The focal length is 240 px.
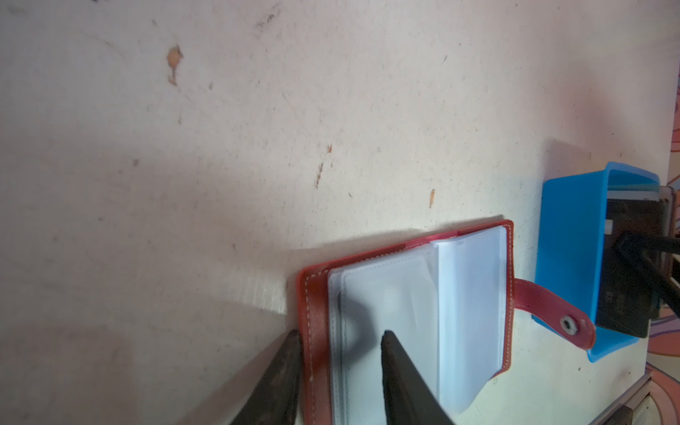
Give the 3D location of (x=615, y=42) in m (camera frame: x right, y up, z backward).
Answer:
(0.310, 0.180, -0.267)

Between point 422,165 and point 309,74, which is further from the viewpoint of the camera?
point 422,165

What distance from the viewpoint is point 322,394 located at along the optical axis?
96mm

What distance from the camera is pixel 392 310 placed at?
10.8 centimetres

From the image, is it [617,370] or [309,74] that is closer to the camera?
[309,74]

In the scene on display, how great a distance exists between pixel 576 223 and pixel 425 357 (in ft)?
0.486

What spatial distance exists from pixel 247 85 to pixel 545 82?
0.739 ft

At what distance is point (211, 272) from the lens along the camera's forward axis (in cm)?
8.2

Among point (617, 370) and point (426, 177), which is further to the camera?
point (617, 370)

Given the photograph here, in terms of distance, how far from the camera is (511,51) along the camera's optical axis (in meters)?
0.160

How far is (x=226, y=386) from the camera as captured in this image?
8.7cm

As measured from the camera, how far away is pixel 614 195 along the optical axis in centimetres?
17.7

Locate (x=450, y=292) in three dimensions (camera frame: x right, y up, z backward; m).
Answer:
(0.059, -0.040, -0.129)

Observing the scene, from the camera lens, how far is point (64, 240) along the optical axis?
64 millimetres

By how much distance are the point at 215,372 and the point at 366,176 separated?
90mm

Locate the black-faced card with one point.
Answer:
[629, 266]

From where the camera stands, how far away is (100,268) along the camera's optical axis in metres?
0.068
